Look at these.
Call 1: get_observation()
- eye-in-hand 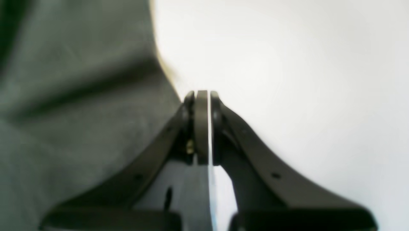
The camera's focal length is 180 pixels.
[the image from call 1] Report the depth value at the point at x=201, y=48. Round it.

Around 16 cm.

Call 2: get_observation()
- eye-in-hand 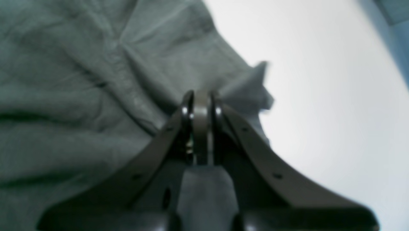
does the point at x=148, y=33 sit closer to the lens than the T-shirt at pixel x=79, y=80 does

No

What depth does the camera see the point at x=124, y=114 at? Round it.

It's about 14 cm away.

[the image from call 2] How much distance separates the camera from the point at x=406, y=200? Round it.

Roughly 37 cm.

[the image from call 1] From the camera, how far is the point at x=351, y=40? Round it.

Somewhere near 18 cm.

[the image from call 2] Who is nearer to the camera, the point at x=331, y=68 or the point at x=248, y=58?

The point at x=248, y=58 is closest.

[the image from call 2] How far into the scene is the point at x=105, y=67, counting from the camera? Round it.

Maybe 14 cm.

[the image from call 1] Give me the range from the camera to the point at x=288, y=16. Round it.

Somewhere near 17 cm.

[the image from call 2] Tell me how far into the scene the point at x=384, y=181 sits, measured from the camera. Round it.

It's roughly 34 cm from the lens.

